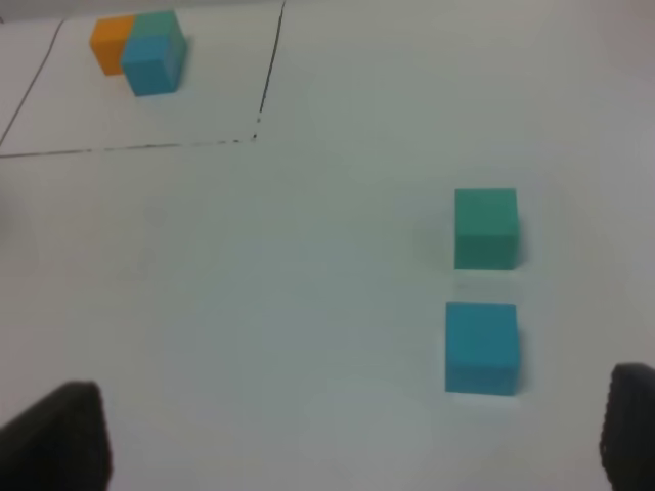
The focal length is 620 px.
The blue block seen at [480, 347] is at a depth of 35.9 centimeters.
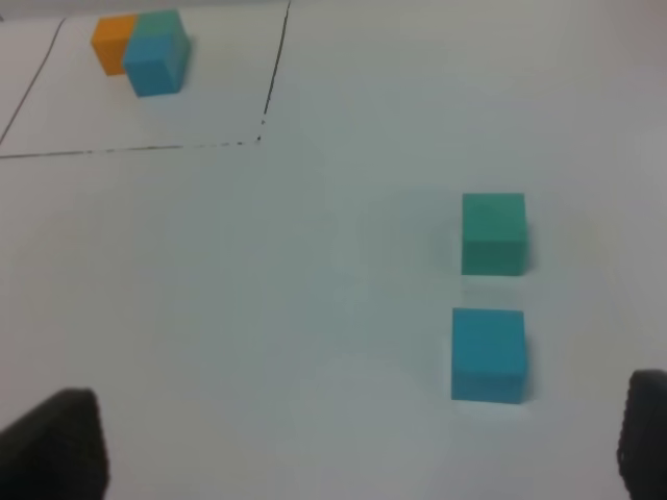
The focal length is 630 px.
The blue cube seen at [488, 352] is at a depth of 36.0 centimeters.
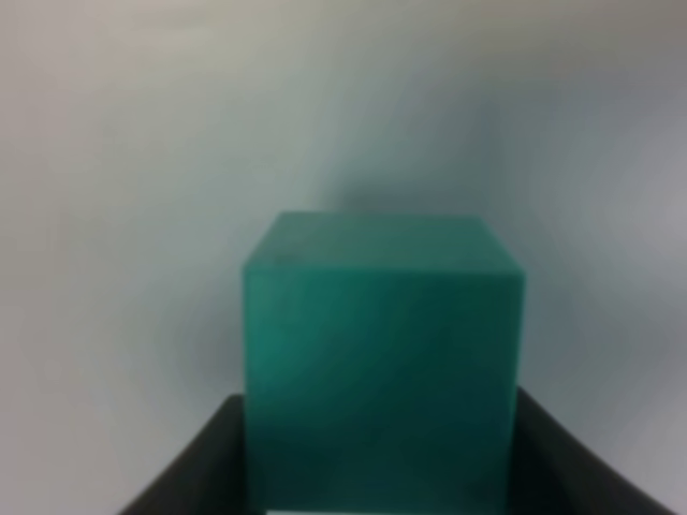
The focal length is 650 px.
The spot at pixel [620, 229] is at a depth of 19.6 centimeters.
